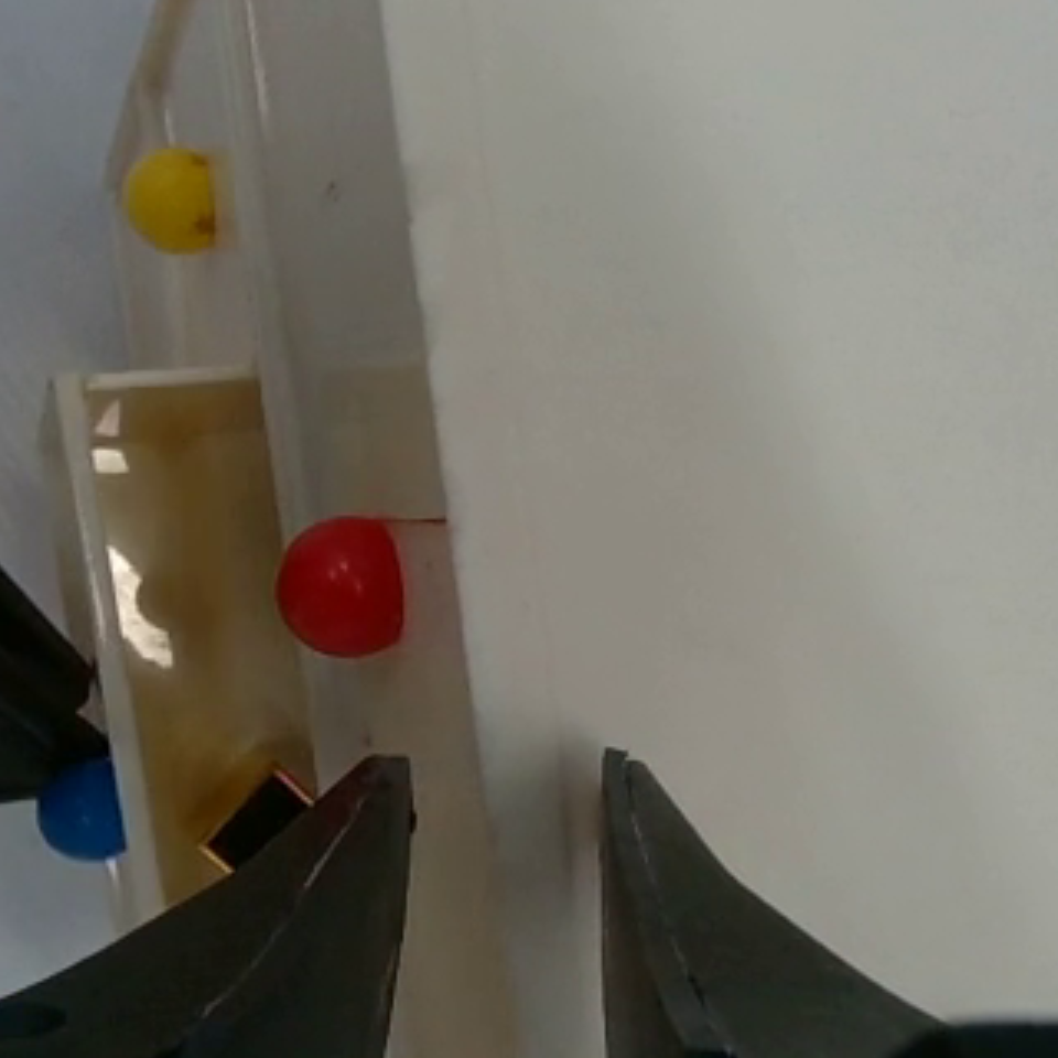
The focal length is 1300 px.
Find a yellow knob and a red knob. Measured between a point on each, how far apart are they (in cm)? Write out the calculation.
Yellow knob: at (173, 180), depth ≈ 23.2 cm
Red knob: at (342, 576), depth ≈ 16.4 cm
Offset across the image ≈ 8.6 cm
Depth offset = 23.2 - 16.4 = 6.8 cm
Distance = √(offset across the image² + depth offset²) = √(8.6² + 6.8²) = 11.0 cm
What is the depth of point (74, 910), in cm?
35.1
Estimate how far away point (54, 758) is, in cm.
23.6
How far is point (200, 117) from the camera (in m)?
0.229
